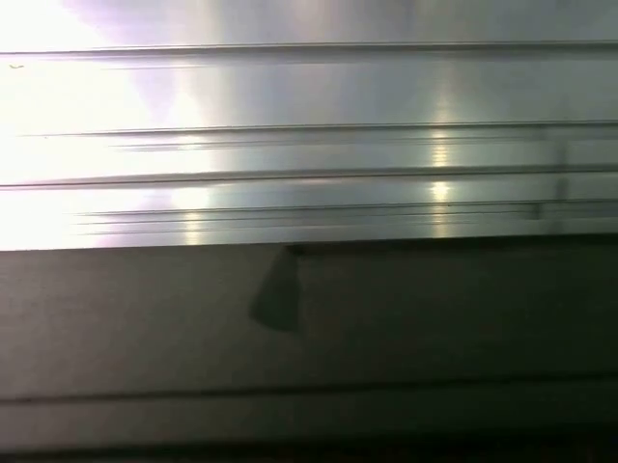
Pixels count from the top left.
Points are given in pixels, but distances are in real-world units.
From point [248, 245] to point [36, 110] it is 5.0 inches.
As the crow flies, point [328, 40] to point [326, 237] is 4.0 inches.
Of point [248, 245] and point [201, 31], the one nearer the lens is point [201, 31].
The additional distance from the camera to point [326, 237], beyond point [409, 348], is 1.7 inches.
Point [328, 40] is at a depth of 7.3 inches.
